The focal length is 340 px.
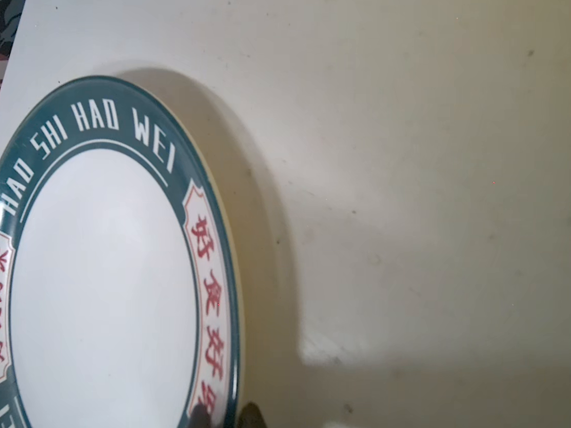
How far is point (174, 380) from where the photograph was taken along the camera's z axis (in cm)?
11.1

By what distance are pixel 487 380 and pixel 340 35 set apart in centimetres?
8.7

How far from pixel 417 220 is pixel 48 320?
0.163 metres

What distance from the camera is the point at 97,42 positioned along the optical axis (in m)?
0.160

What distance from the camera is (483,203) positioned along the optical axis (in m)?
0.084

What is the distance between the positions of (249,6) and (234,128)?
1.54 inches

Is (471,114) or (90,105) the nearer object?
(471,114)

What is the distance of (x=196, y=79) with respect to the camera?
4.98 inches

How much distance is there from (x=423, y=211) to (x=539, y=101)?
0.029 meters

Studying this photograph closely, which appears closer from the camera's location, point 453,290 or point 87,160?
point 453,290

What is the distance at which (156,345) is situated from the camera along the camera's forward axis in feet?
0.379

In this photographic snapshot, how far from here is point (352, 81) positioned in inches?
3.91

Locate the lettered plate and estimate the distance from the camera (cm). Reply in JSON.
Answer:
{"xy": [105, 306], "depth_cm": 12.9}

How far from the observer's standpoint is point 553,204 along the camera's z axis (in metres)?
0.079

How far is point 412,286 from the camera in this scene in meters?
0.089

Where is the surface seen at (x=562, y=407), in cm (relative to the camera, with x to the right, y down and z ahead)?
(5.1, 3.5, 7.6)

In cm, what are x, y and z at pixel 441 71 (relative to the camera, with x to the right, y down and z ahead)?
(3.5, -3.1, 9.0)
